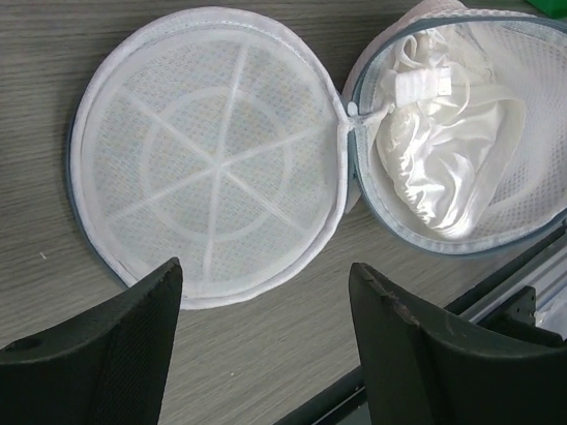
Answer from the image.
Seen from the camera, the laundry bag seen at <210, 157> lies at a depth of 236 mm.
The white bra seen at <433, 164> sits 305 mm from the camera.
The z-distance from the camera to pixel <412, 69> is 237 mm.
